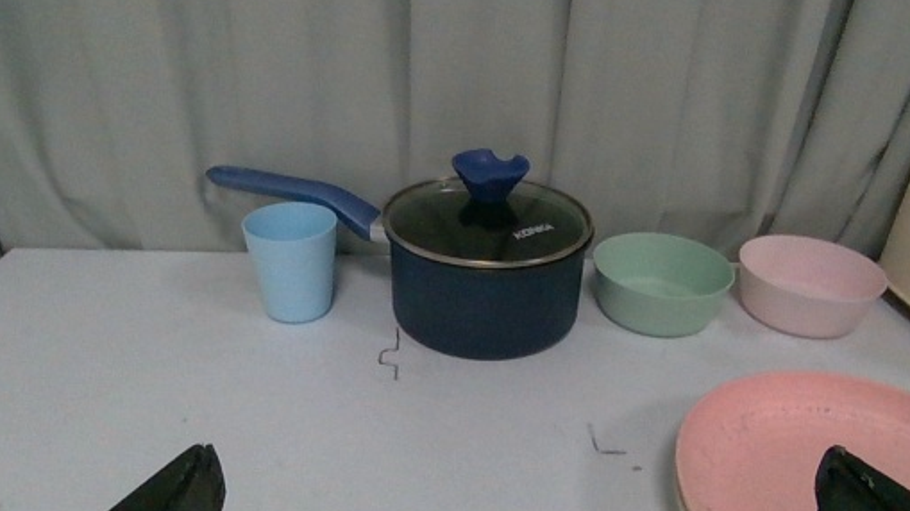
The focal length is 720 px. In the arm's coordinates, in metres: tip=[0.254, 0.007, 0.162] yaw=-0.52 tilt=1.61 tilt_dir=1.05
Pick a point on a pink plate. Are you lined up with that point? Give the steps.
Pink plate: pixel (762, 479)
Going straight down, the gripper lands: below the image
Gap right in the image ≈ 0.201 m
Gap up in the image ≈ 0.257 m
Image right, in the arm's axes = (cos(yaw), sin(yaw)) = (cos(-0.52), sin(-0.52)) = (0.868, -0.497)
Image up, in the arm's axes = (-sin(yaw), cos(yaw)) = (0.497, 0.868)
Move = gap right × image right + gap up × image up = 0.201 × (0.868, -0.497) + 0.257 × (0.497, 0.868) = (0.302, 0.123) m
Target = tip + move = (0.254, 0.007) + (0.302, 0.123) = (0.556, 0.130) m
Length of the move = √(0.302² + 0.123²) = 0.326 m
Lined up (within 0.02 m)? 0.326 ≥ 0.02, so no
